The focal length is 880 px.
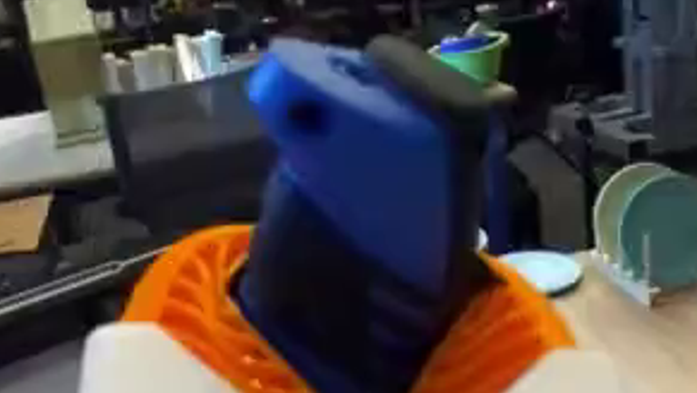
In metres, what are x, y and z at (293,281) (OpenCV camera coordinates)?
(-0.011, 0.016, 0.168)

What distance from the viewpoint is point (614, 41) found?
4.447m

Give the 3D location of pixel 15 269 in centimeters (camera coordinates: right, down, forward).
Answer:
(-40.2, 8.9, 106.2)

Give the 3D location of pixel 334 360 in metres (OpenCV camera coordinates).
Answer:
(-0.003, 0.032, 0.171)

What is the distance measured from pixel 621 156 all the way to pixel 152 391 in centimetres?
420.1

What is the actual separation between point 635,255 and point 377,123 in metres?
0.782

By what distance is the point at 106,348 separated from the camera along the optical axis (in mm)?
155

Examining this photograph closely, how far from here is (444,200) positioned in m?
0.163

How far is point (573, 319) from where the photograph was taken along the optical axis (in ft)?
2.862

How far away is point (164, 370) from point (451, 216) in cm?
5.9

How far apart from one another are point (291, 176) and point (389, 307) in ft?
0.103

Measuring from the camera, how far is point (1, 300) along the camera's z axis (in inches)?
12.10

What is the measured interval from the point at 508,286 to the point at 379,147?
0.134 feet

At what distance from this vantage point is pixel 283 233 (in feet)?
0.548

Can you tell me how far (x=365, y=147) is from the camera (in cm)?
15.9

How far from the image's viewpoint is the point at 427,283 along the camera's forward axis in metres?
0.167

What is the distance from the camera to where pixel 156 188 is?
1.782 meters
